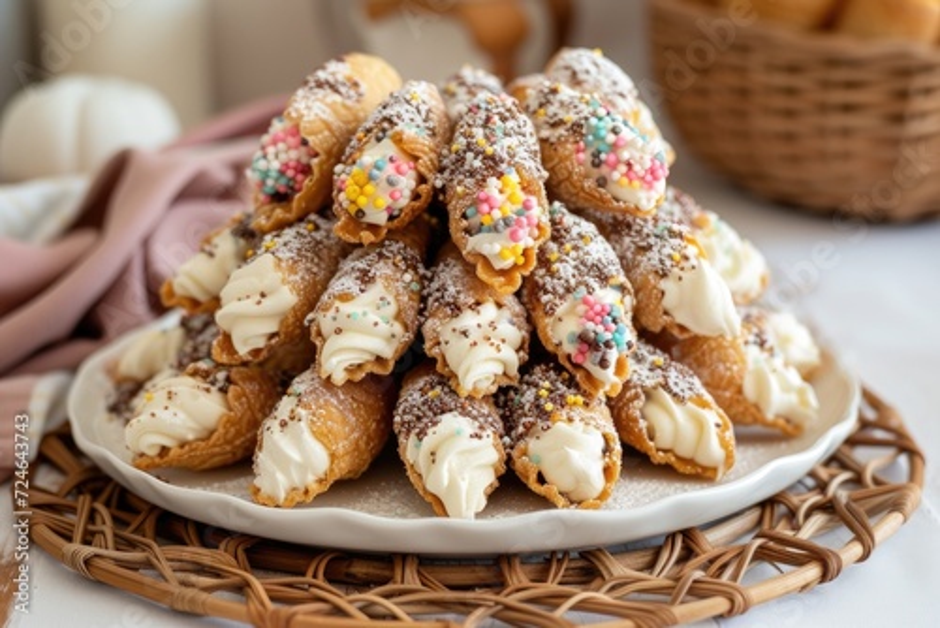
<question>What's the z-distance of the point at (38, 329) from the camera? Answer in a sentence.</question>
<answer>The estimated depth of the point at (38, 329) from the camera is 0.873 meters.</answer>
<question>What's the camera's distance to the stacked cannoli at (467, 303)? Answer in a sentence.</question>
<answer>The stacked cannoli at (467, 303) appears at a camera distance of 0.702 meters.</answer>
<question>Need depth of the fried cannoli shell at (487, 164) from the camera. Answer in a sentence.</question>
<answer>In this image, the depth of the fried cannoli shell at (487, 164) is roughly 0.706 meters.</answer>
<question>Please tell me the depth of the golden brown pastry crust at (328, 126) as seen from the camera. Answer in a sentence.</question>
<answer>The golden brown pastry crust at (328, 126) appears at a camera distance of 0.753 meters.</answer>
<question>How far off is the point at (378, 179) from whoever took this picture? Answer in a sentence.</question>
<answer>In camera coordinates, the point at (378, 179) has a depth of 0.704 meters.</answer>
